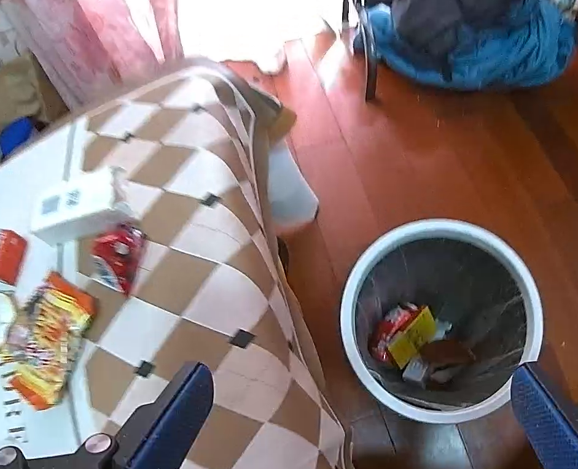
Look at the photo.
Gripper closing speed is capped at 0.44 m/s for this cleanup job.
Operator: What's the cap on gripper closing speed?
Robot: 0.44 m/s
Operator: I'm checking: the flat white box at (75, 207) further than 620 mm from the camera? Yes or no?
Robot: no
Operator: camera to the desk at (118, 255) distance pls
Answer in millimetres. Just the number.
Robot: 272
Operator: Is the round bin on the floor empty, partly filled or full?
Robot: It's partly filled, with a few items at the bottom.
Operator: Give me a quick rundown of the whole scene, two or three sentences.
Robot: A table with a brown-and-white checked cloth is on the left, with a white box and some colorful wrappers on it. On the right, a round bin with a white rim sits on a reddish-brown floor. There's blue fabric near the top right and pink fabric near the top left.
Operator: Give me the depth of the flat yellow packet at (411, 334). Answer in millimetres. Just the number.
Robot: 578
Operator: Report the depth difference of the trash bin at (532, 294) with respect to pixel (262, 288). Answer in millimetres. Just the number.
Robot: 87
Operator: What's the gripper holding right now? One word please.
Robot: Nothing
